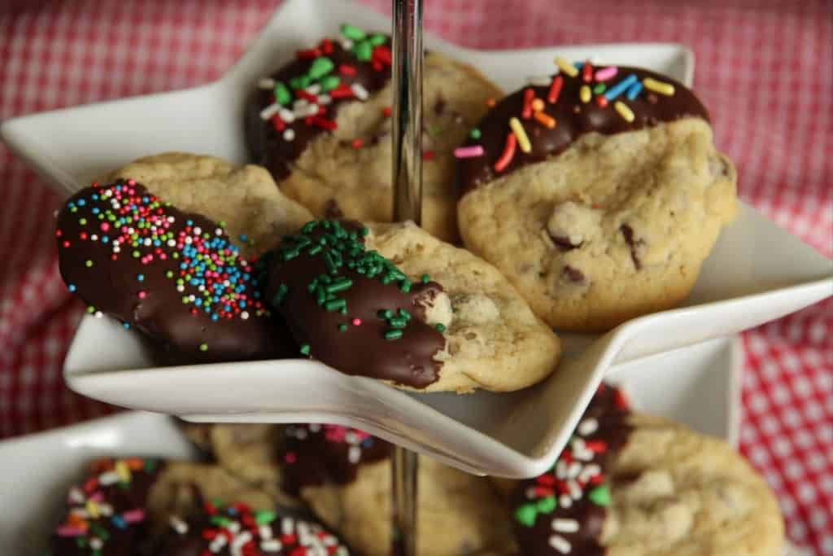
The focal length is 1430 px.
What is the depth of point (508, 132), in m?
0.338
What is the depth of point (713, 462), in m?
0.427
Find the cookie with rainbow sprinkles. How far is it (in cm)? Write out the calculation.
Pixel: (595, 194)
Opposite edges: (462, 194), (734, 194)
Span in pixels = 734 - 462 = 272 px
Actual span ≈ 6.4 cm
Distance = focal length * actual span / span in pixels = 1430 * 6.4 / 272 = 33.6 cm
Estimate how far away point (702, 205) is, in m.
0.332
